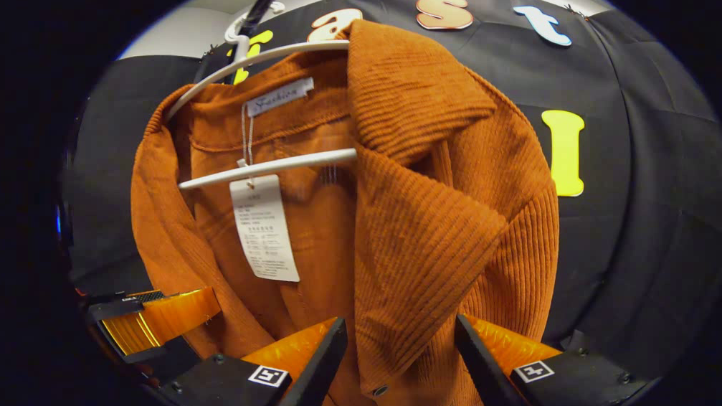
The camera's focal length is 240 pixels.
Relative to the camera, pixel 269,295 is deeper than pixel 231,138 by 2.8 cm.
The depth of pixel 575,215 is 47.7 cm.
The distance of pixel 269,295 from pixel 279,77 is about 21.3 cm.
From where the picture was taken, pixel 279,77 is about 14.2 cm away.
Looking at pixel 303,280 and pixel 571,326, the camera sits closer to pixel 303,280.
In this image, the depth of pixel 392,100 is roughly 10.0 cm.
